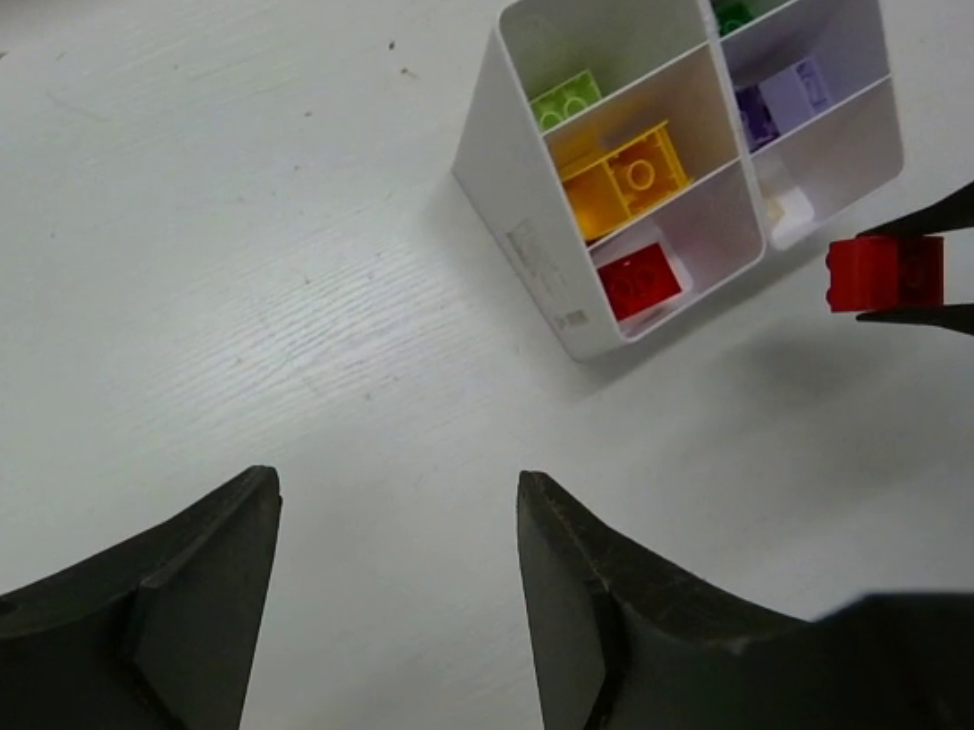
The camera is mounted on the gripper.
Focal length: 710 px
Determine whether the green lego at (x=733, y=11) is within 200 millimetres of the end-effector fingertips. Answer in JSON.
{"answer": false}

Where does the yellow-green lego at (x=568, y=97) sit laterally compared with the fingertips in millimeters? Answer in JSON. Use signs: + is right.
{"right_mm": 83}

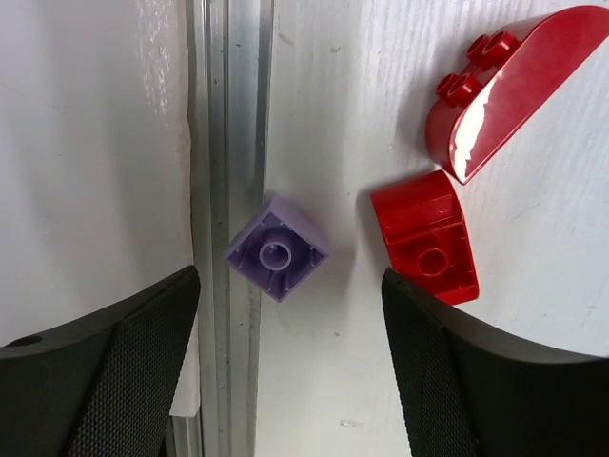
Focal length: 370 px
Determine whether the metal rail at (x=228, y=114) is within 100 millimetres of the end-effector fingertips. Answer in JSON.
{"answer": true}

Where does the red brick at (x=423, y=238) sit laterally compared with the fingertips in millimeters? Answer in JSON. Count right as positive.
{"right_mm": 54}

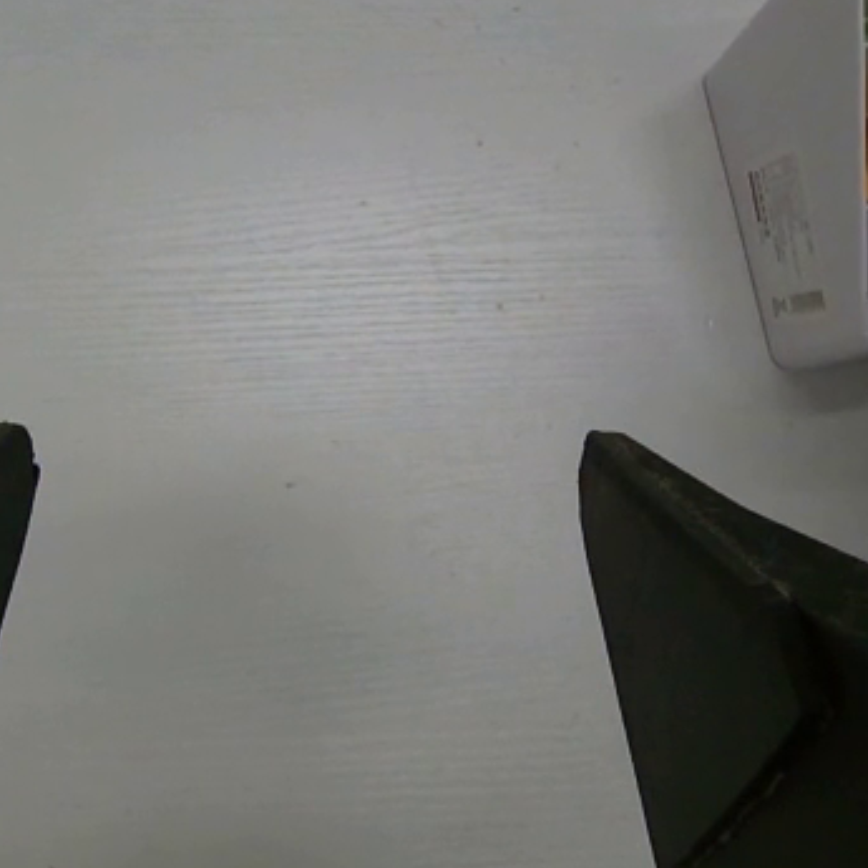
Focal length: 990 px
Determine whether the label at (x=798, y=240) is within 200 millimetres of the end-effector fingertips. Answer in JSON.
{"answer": false}

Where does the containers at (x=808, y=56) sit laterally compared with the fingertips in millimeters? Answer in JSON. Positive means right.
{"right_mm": 174}

